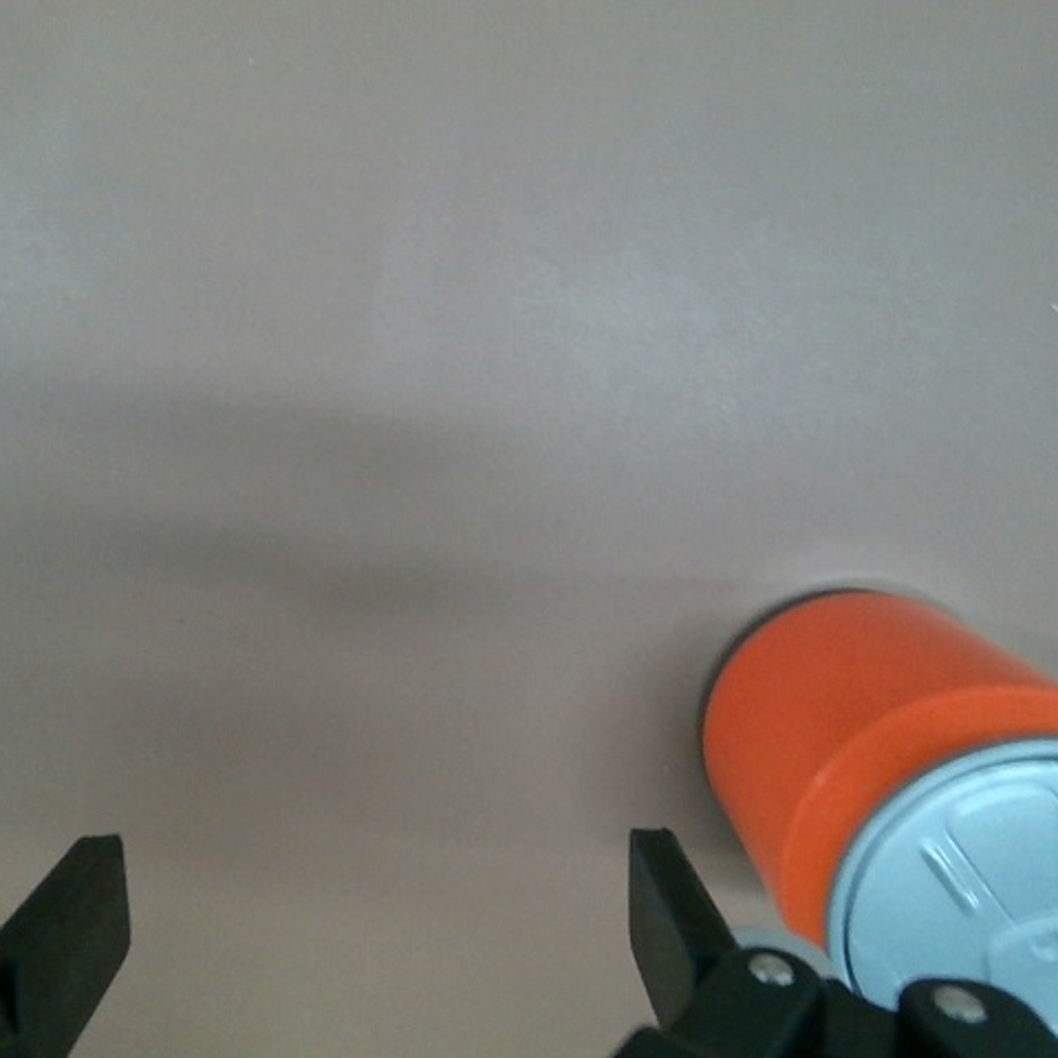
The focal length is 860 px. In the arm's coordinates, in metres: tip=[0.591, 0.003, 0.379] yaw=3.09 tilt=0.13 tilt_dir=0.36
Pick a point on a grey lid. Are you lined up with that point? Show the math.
Grey lid: pixel (990, 871)
Where the gripper would land: (484, 525)
Error right in the image ≈ 0.214 m
Error up in the image ≈ -0.108 m
Image right, in the arm's axes = (cos(yaw), sin(yaw)) = (cos(3.09), sin(3.09)) = (-0.999, 0.052)
Image up, in the arm's axes = (-sin(yaw), cos(yaw)) = (-0.052, -0.999)
Move = error right × image right + error up × image up = 0.214 × (-0.999, 0.052) + (-0.108) × (-0.052, -0.999) = (-0.208, 0.119) m
Target = tip + move = (0.591, 0.003) + (-0.208, 0.119) = (0.383, 0.122) m
Length of the move = √((-0.208)² + 0.119²) = 0.240 m
Lined up (within 0.02 m)? 0.240 ≥ 0.02, so no
